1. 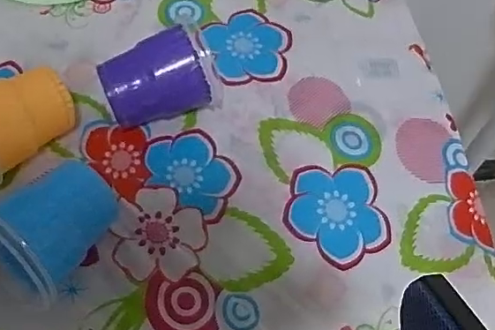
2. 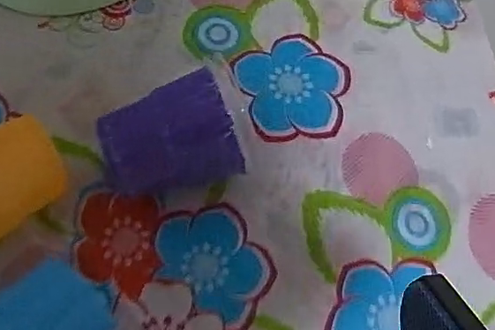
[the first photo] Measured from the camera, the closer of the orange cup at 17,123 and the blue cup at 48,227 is the blue cup.
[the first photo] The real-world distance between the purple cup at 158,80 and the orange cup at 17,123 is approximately 105 mm.
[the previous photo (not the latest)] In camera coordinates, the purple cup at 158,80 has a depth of 388 mm.
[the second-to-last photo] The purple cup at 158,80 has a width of 73 mm.
